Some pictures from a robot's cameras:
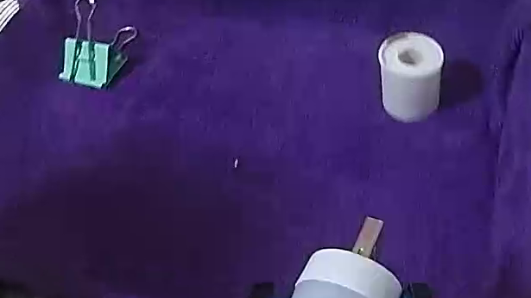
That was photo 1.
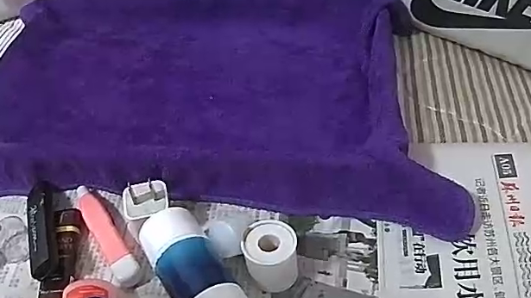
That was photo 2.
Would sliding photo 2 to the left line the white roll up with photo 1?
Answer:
no
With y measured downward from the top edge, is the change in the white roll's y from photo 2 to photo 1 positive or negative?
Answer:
negative
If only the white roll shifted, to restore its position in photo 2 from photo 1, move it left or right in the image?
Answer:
left
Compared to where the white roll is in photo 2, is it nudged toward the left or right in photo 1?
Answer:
right
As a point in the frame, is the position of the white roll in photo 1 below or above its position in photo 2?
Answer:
above
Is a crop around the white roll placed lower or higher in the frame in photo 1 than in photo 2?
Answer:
higher
